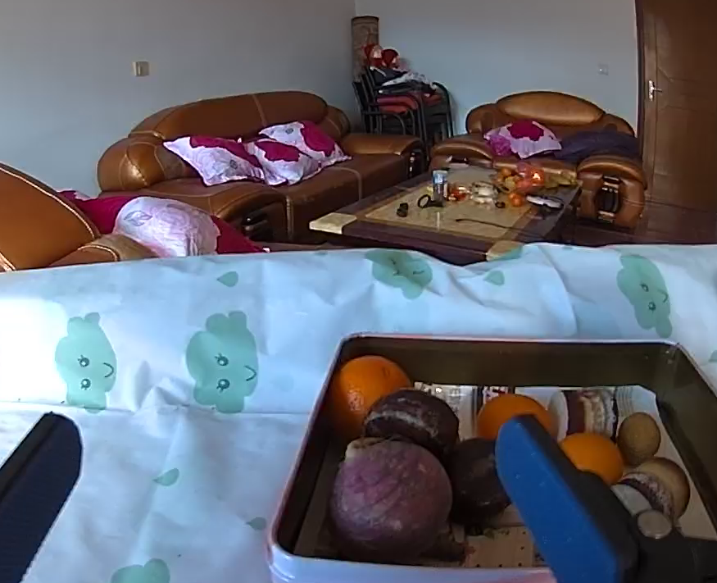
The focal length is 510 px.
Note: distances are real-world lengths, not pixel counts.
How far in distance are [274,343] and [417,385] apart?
8.8 cm

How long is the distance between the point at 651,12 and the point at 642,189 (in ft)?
5.720

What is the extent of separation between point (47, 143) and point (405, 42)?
3284mm

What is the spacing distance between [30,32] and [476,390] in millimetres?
2603

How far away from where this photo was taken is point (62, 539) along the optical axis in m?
0.180

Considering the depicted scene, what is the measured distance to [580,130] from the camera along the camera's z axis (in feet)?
11.251

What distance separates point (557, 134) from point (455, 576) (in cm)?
381.9

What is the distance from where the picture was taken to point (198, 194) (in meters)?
2.054

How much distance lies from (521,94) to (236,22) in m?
2.273

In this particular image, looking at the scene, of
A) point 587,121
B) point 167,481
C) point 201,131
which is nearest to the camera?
point 167,481

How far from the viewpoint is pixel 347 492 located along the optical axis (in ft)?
0.561

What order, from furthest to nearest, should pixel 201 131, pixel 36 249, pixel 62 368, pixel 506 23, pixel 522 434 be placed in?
pixel 506 23 > pixel 201 131 > pixel 36 249 > pixel 62 368 > pixel 522 434

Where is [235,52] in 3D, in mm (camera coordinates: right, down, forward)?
(-806, -1640, 3092)

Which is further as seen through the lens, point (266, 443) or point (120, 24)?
point (120, 24)

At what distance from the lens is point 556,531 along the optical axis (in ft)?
0.260

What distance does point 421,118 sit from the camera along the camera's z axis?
12.594ft

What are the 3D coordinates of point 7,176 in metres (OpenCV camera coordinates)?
(-0.902, -0.299, 1.047)

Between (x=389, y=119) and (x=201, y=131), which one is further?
(x=389, y=119)

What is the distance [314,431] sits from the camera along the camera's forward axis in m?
0.204

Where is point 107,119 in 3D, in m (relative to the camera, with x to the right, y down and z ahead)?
(-1.341, -0.941, 2.363)

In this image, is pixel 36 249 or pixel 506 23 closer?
pixel 36 249

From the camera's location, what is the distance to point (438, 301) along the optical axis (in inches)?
11.72

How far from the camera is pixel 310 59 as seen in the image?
3799 millimetres
